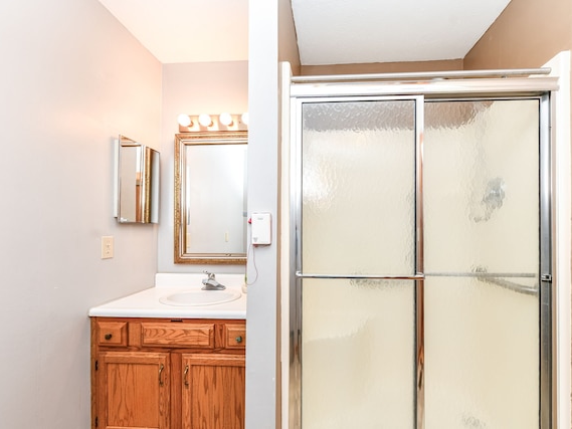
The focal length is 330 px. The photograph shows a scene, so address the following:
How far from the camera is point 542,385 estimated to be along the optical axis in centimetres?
153

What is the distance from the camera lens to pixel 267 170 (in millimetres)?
1351

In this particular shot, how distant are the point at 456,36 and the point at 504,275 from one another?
1.55 meters

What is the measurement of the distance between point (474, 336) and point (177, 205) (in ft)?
6.64

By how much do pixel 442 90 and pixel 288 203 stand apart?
33.7 inches

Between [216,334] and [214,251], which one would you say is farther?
[214,251]

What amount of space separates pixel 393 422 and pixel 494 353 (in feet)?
1.84

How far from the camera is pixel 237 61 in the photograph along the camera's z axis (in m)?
2.47

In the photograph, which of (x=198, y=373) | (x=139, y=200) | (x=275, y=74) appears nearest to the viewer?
(x=275, y=74)

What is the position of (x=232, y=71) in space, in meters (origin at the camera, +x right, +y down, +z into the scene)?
(-0.41, -1.08, 2.48)

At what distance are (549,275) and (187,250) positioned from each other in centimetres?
215

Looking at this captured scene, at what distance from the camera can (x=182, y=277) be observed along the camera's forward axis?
2.45 m

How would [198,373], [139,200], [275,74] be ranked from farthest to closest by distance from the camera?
[139,200], [198,373], [275,74]

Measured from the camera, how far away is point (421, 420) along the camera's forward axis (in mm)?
1506

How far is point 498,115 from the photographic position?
155 cm

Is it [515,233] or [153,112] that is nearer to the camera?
[515,233]

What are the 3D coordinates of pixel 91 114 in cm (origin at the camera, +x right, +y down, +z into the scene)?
(-108, -56, 177)

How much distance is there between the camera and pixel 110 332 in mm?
1766

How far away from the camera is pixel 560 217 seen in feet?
4.88

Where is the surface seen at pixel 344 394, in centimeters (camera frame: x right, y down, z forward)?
(27, 83, 153)

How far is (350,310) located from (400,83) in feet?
3.48

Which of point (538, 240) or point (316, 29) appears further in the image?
point (316, 29)

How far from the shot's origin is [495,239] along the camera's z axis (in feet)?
5.09
